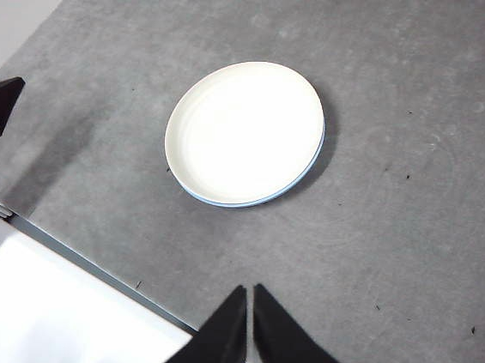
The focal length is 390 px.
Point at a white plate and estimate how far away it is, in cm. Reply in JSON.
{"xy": [243, 130], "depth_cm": 50.6}
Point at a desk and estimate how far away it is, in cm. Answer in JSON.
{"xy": [396, 215], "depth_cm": 41.1}
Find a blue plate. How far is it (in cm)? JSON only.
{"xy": [310, 166], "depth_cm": 43.8}
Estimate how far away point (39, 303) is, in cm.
48.2
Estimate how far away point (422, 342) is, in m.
0.354
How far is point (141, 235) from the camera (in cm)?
49.0
